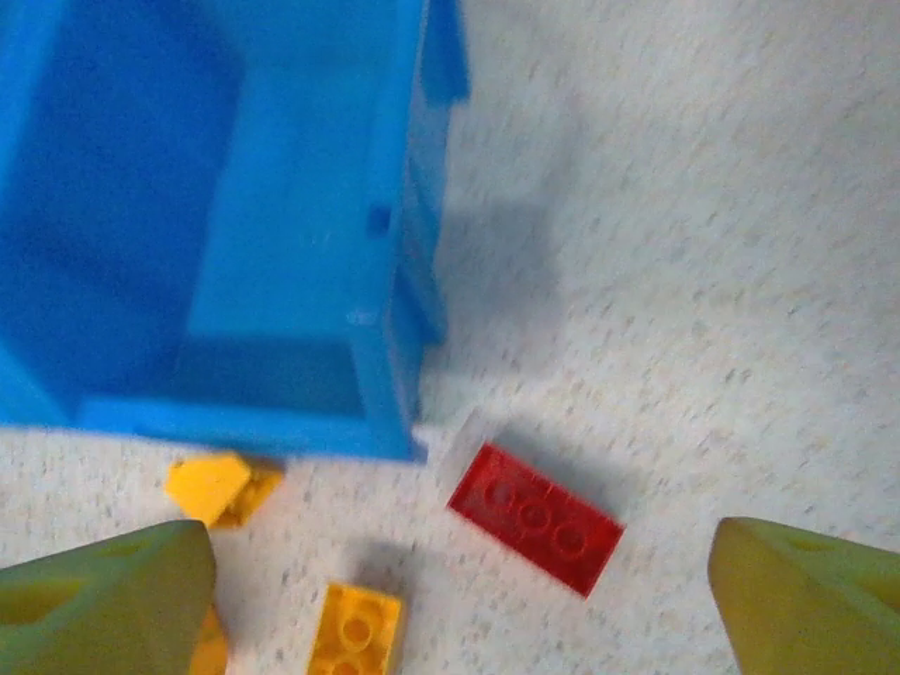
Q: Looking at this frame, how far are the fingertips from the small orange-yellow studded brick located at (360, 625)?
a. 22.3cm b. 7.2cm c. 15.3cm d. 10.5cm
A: c
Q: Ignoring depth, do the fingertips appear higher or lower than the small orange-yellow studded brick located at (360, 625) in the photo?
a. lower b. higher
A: b
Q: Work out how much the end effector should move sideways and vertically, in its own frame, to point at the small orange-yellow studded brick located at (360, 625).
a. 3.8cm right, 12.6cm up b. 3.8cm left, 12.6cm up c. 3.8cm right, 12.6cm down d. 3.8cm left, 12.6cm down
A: d
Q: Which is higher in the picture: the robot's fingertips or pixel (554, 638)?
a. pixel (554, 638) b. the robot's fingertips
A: b
